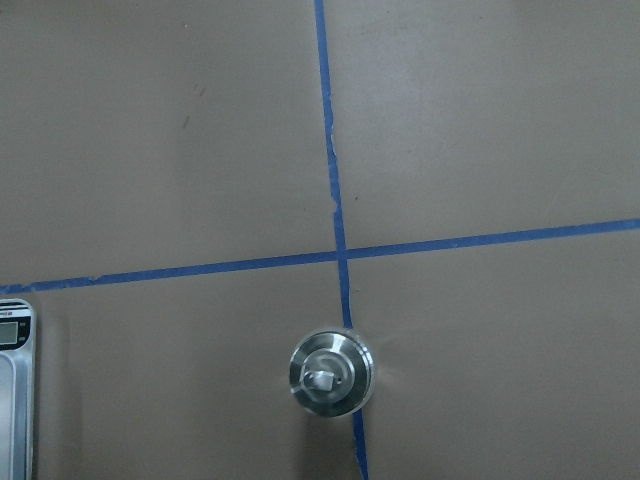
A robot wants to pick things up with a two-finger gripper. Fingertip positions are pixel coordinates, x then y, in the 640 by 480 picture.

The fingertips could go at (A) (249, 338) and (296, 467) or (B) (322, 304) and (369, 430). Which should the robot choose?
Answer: B

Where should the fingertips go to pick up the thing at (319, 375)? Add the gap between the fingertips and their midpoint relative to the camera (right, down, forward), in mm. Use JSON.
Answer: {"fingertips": [[285, 338], [376, 408]], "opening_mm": 76, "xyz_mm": [6, 90, 310]}

